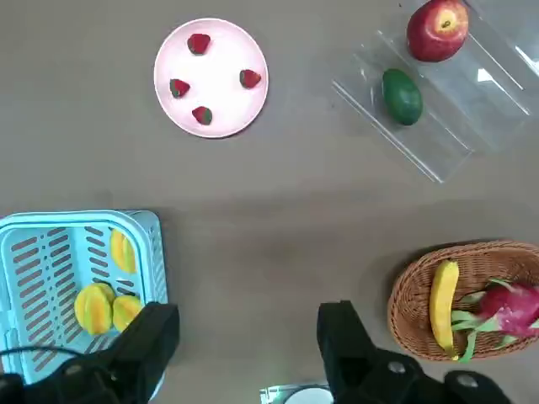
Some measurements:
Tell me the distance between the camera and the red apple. From the lens, the red apple is about 43.4 cm away.
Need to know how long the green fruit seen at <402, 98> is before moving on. In real life, the green fruit seen at <402, 98> is about 9.5 cm long.
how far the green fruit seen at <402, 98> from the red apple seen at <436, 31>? As the crow flies, the green fruit seen at <402, 98> to the red apple seen at <436, 31> is 10.9 cm.
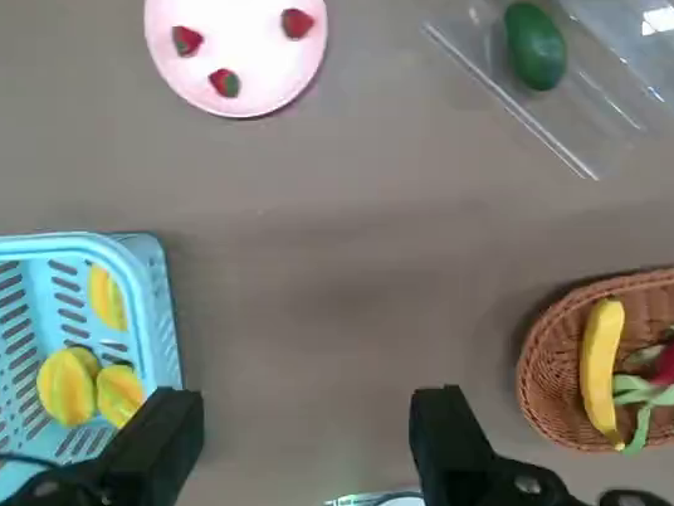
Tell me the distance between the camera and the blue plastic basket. From the lens, the blue plastic basket is about 57.4 cm away.
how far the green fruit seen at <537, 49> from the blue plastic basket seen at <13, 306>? As the crow flies, the green fruit seen at <537, 49> to the blue plastic basket seen at <13, 306> is 65.8 cm.
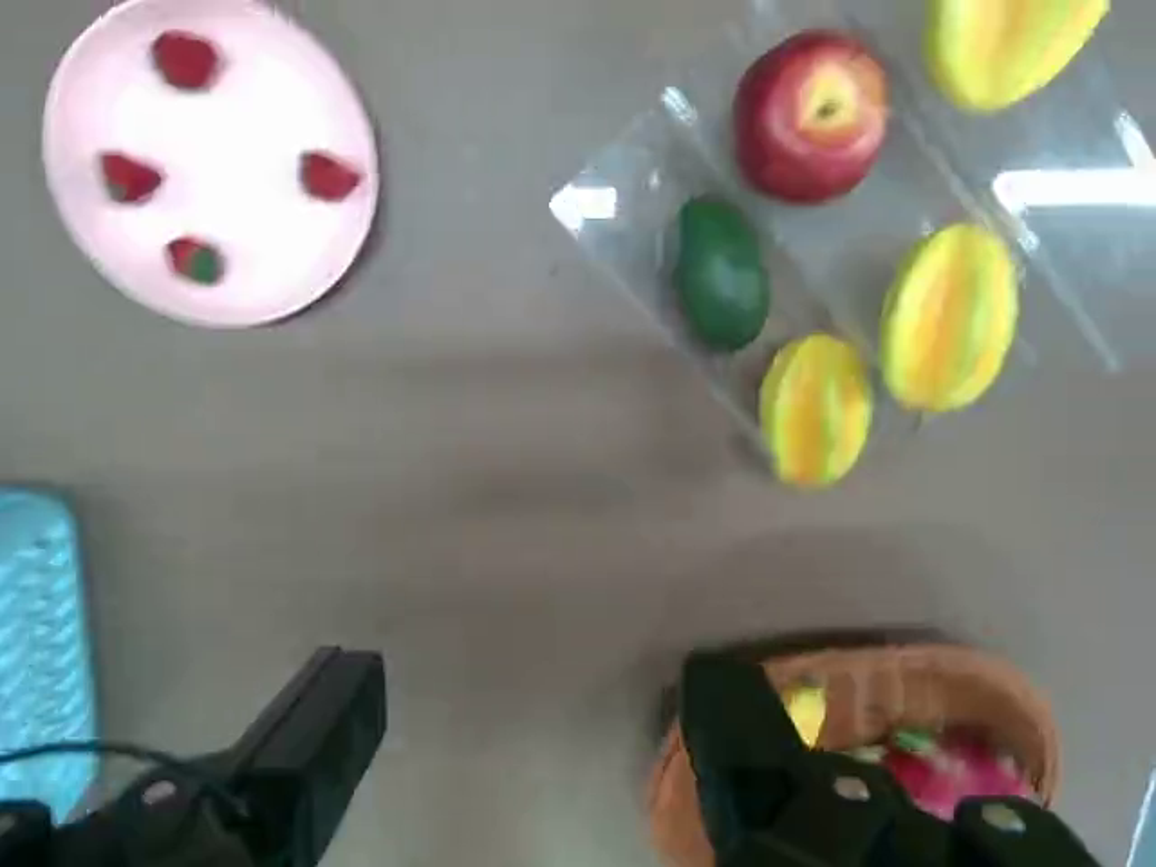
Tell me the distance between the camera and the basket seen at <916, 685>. From the lens, the basket seen at <916, 685> is about 58.8 cm away.
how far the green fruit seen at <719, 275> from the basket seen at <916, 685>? As the crow flies, the green fruit seen at <719, 275> to the basket seen at <916, 685> is 40.2 cm.
